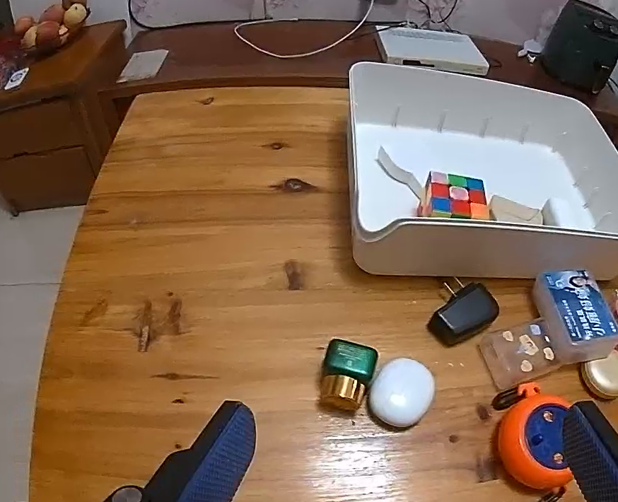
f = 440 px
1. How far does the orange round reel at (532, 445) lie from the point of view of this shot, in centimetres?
25.6
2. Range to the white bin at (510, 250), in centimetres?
34.0
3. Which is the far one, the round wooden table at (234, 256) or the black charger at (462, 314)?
round wooden table
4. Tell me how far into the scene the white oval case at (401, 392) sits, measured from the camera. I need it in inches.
11.7
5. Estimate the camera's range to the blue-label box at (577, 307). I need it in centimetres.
31.9
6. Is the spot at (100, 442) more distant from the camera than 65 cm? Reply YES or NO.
NO.
